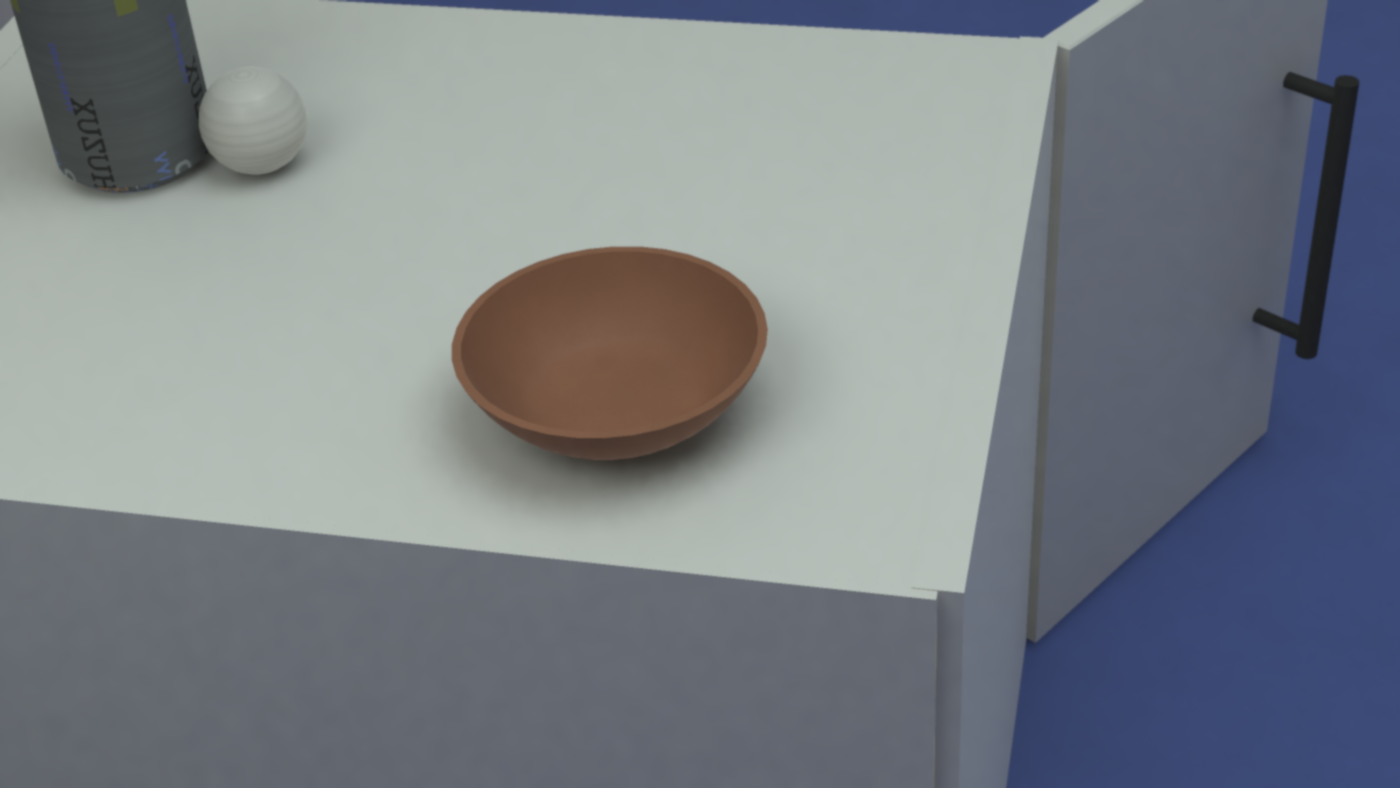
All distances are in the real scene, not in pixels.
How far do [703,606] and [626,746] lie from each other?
0.072 m

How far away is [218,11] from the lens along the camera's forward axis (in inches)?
35.70

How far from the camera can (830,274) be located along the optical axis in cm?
73.1

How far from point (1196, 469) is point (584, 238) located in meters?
0.475

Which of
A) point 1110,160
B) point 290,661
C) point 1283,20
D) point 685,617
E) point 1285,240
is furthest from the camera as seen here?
point 1285,240

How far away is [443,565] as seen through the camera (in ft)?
2.096

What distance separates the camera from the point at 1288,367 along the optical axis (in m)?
1.211

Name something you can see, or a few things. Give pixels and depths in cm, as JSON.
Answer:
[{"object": "ball", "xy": [253, 120], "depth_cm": 77.5}]

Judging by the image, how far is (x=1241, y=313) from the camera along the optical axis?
1073mm

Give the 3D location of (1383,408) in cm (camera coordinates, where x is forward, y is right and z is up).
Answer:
(117.8, 37.8, -0.8)

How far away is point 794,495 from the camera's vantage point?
643mm

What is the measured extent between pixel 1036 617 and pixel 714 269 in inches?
16.26

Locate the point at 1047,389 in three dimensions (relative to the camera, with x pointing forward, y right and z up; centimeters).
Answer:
(95.1, 15.5, 0.2)

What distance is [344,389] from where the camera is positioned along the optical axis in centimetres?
69.6

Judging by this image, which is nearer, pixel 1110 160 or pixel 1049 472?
pixel 1110 160

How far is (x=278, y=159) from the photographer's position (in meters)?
0.788

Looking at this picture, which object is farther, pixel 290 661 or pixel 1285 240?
pixel 1285 240

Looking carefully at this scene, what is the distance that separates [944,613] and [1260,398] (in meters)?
0.577
